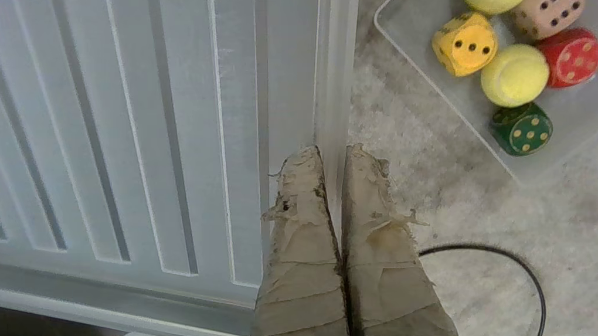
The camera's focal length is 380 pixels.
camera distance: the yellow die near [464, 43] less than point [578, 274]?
yep
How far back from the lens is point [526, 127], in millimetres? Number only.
418
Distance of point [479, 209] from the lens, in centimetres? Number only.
52.1
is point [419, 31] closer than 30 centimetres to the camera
nope
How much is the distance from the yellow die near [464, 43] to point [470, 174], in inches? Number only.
7.3
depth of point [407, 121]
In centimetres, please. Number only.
47.7
